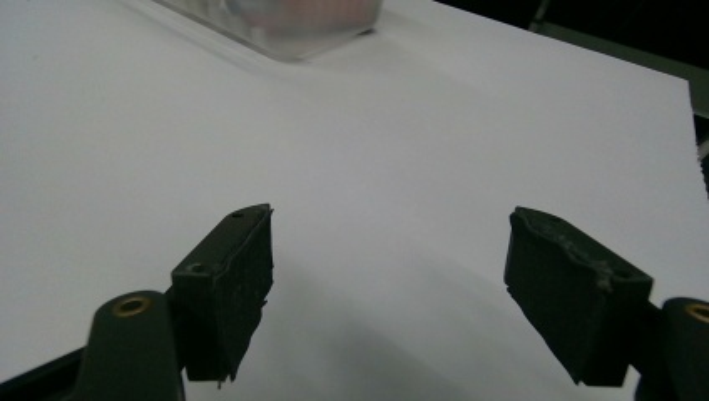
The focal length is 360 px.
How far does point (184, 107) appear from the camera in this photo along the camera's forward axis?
0.719 feet

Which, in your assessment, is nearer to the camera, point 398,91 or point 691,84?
point 398,91

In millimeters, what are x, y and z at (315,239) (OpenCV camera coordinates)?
(-17, 17, 160)

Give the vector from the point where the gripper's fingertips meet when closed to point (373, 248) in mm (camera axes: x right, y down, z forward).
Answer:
(0, 15, 48)

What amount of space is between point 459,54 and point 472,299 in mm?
257

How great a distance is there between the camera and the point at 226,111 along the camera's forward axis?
221 mm

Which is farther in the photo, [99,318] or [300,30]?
[300,30]

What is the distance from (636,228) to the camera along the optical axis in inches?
7.44

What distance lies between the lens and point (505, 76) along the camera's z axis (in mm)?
310

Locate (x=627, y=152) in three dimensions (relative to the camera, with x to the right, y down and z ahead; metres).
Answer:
(0.185, -0.032, 0.243)

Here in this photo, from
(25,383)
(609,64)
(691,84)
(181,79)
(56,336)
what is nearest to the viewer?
(25,383)

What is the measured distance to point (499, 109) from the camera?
0.869 feet

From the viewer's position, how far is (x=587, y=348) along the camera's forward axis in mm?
68

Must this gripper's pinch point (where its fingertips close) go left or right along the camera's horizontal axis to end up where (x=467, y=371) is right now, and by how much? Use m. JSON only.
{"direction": "right", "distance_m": 0.031}

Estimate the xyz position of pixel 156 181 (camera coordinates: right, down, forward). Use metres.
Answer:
(-0.095, -0.009, 0.174)

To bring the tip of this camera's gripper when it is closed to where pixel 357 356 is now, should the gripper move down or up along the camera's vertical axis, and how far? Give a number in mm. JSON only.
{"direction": "down", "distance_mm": 48}

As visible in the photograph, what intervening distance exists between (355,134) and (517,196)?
98mm

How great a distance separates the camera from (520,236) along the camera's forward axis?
0.292 feet

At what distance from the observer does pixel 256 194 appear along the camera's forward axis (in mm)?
175

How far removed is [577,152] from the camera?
9.29 inches

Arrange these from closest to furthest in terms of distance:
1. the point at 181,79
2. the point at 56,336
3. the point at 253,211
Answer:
the point at 253,211
the point at 56,336
the point at 181,79

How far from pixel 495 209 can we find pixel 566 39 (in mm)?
1604

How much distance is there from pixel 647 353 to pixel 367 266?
0.330ft

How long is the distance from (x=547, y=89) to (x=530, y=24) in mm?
1469

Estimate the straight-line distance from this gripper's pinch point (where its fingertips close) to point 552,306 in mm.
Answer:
51

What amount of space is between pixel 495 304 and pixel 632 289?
3.47 inches

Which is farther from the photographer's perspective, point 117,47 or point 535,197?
point 117,47
